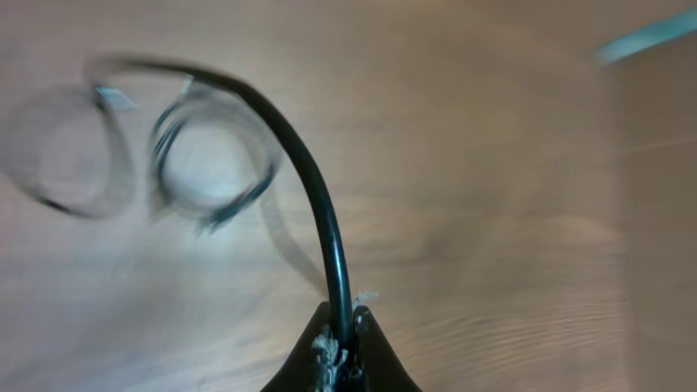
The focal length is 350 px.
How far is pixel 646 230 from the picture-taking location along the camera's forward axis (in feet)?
2.375

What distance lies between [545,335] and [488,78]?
0.479 m

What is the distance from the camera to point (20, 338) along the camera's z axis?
0.306 metres

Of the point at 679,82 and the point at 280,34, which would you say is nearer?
the point at 280,34

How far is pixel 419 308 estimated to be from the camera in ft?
1.677

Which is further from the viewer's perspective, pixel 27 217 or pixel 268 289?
pixel 268 289

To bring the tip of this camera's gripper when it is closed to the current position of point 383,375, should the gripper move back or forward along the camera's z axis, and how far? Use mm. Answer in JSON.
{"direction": "back", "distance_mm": 36}

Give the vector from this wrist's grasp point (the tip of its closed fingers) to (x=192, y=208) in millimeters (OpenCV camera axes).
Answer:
(-171, -21, 289)

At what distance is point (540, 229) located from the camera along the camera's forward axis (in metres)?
0.664

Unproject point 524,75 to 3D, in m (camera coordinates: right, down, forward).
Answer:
(0.347, -0.242, 0.701)

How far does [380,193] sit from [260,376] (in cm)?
27.4

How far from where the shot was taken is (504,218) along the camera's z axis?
0.620 metres

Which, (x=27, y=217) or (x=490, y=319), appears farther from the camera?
(x=490, y=319)

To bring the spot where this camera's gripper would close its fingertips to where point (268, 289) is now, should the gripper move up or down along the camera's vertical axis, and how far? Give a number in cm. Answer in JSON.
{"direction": "down", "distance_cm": 7.4}

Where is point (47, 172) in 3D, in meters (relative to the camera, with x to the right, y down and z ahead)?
(-0.285, -0.023, 0.329)

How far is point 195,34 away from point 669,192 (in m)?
0.886

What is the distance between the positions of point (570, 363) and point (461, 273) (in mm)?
323

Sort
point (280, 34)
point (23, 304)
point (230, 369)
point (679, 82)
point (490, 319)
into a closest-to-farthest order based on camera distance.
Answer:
point (23, 304) → point (230, 369) → point (280, 34) → point (490, 319) → point (679, 82)

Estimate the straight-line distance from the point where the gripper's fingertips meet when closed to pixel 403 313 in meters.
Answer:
0.429

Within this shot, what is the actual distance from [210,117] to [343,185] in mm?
184

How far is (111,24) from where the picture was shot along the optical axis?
36.9 centimetres

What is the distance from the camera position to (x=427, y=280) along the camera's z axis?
20.63 inches

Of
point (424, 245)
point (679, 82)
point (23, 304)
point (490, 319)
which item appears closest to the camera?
point (23, 304)

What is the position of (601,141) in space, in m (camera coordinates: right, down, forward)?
(0.570, -0.127, 0.794)

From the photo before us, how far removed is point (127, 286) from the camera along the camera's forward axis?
0.348 m

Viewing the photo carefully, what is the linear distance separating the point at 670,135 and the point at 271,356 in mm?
843

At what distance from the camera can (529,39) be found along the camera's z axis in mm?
714
